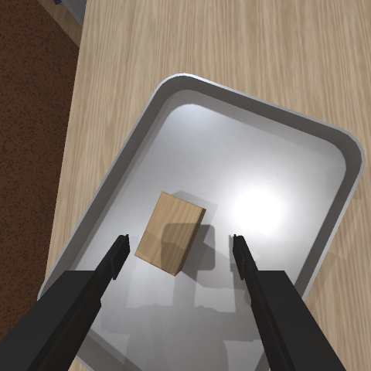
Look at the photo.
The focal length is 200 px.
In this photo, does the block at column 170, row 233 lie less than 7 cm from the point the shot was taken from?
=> no
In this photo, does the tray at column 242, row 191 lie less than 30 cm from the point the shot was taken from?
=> yes
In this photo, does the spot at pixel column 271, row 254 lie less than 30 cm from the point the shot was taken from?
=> yes
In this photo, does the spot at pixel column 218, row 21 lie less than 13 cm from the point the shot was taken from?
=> no
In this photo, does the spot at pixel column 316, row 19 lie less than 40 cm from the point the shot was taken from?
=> yes
